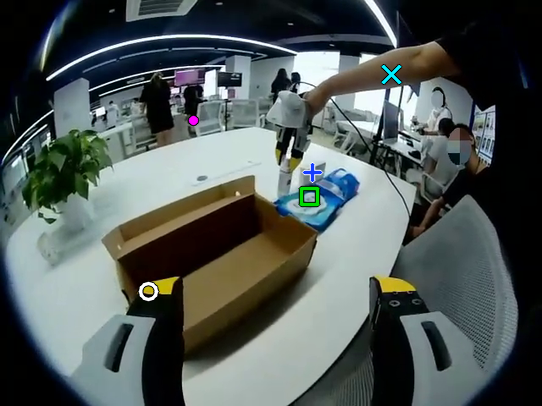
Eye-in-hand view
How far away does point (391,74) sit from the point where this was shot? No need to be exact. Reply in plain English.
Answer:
About 22 cm.
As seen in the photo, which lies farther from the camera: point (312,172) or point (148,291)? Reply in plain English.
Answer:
Point (312,172) is farther.
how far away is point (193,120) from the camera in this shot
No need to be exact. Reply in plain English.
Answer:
235 cm, roughly.
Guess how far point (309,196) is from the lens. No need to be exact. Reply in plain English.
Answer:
Maybe 46 cm.
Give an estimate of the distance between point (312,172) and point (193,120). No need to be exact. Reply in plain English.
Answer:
Close to 257 cm.
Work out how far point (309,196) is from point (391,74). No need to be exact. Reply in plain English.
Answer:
Close to 36 cm.
